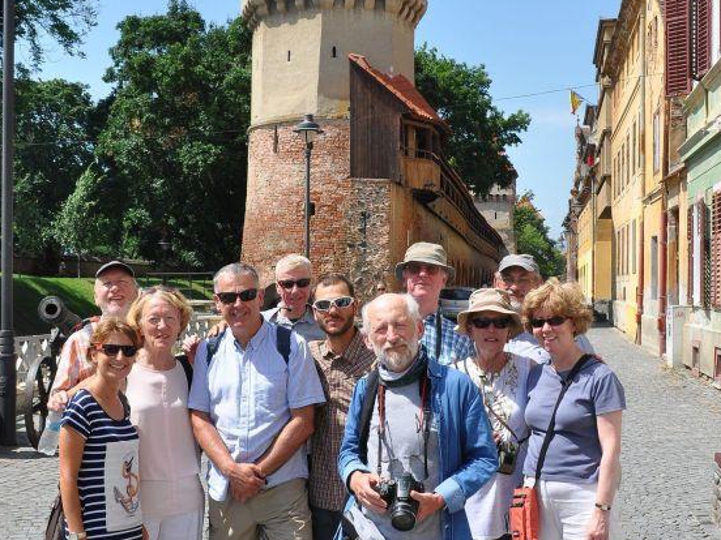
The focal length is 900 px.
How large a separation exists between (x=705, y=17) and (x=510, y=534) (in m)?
13.0

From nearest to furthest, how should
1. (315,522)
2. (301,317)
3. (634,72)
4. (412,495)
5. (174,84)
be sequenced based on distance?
1. (412,495)
2. (315,522)
3. (301,317)
4. (634,72)
5. (174,84)

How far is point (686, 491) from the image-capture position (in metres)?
7.49

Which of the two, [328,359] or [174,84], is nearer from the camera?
[328,359]

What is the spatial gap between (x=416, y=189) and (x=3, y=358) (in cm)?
2447

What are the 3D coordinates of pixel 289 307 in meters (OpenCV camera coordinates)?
(-0.39, 0.20, 4.90)

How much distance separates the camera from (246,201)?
36366 millimetres

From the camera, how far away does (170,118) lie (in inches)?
1514

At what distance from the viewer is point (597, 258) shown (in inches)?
1683

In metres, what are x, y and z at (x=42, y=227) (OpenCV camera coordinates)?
(-14.77, -1.97, 41.44)

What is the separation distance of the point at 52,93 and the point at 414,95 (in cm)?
2070

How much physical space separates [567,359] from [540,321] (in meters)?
0.20

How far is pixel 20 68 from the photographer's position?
34.0 meters

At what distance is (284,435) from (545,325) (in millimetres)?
1219

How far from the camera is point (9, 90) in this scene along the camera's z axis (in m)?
10.1

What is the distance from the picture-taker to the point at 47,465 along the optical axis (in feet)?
28.7

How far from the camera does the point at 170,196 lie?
38.4 m

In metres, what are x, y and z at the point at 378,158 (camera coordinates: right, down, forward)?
(0.63, -3.96, 31.75)

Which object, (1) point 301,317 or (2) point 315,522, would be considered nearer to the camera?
(2) point 315,522

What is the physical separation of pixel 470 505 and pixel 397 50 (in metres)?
31.4

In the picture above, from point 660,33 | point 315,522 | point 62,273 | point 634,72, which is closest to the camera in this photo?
point 315,522

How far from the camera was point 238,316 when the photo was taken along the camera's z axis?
396 centimetres
